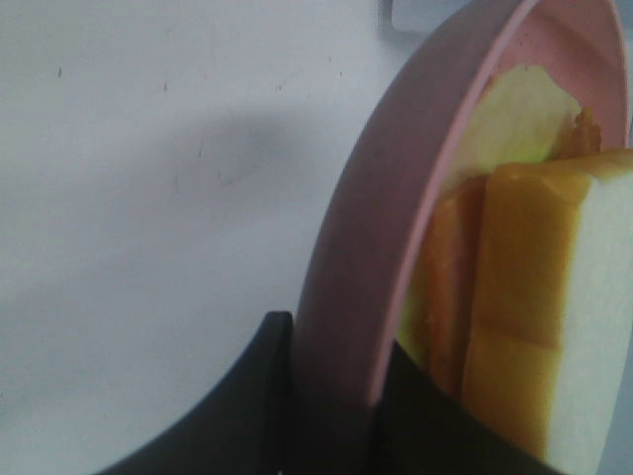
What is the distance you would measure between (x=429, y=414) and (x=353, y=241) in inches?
1.15

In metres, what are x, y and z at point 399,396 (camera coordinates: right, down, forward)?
(0.013, 0.028, 0.080)

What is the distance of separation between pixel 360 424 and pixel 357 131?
0.338 meters

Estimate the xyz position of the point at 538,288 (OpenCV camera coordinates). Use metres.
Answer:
(0.048, 0.015, 0.108)

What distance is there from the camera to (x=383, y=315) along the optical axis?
78mm

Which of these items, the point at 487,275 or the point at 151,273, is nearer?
the point at 487,275

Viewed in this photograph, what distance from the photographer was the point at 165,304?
31.0cm

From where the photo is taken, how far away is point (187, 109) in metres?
0.287

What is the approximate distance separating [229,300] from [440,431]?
29.0 centimetres

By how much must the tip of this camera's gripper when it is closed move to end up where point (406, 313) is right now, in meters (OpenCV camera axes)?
(0.022, -0.008, 0.001)

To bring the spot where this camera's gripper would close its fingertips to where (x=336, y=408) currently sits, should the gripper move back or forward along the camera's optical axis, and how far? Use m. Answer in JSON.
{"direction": "back", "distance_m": 0.039}

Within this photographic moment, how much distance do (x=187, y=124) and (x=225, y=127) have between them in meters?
0.027

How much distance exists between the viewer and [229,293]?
345 mm

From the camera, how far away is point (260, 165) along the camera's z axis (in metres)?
0.336

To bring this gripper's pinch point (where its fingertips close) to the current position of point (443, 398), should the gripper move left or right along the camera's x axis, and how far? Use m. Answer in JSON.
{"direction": "right", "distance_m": 0.020}

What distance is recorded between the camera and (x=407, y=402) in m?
0.078

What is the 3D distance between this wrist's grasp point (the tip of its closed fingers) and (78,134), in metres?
0.190

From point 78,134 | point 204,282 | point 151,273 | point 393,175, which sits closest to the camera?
point 393,175

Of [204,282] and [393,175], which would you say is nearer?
[393,175]

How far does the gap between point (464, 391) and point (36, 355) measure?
232mm

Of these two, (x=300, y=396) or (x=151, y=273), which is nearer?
(x=300, y=396)

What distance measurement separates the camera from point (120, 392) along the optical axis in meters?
0.302

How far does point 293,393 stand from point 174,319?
9.71 inches

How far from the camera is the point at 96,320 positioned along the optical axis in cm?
28.0

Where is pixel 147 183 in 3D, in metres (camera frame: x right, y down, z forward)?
(-0.096, -0.020, 0.281)

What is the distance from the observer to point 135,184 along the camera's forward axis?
276 millimetres

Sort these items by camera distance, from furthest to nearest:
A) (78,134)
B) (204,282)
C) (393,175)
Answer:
(204,282) → (78,134) → (393,175)
